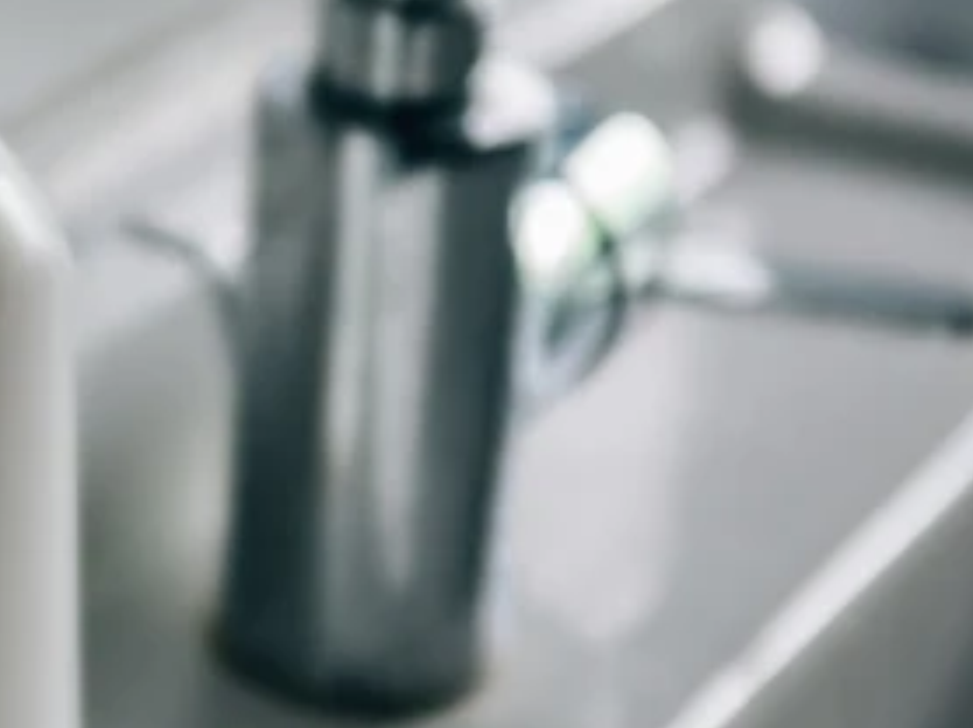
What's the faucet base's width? about 1.5 in
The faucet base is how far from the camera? about 34.2 in
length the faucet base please about 3.5 in
